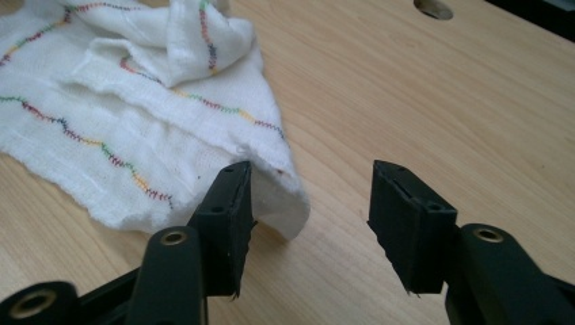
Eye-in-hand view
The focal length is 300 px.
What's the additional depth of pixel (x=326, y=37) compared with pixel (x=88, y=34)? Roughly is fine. Around 5 cm
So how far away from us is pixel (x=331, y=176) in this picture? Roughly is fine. Around 19 cm
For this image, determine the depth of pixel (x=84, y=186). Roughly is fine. Around 16 cm
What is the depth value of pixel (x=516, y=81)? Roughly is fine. Around 29 cm
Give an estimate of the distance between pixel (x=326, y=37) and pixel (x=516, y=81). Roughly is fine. Around 20 cm
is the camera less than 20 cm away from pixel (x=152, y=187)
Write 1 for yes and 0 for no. 1
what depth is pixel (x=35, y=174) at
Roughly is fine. Around 16 cm
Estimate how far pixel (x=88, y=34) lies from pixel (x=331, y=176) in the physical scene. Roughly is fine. Around 22 cm
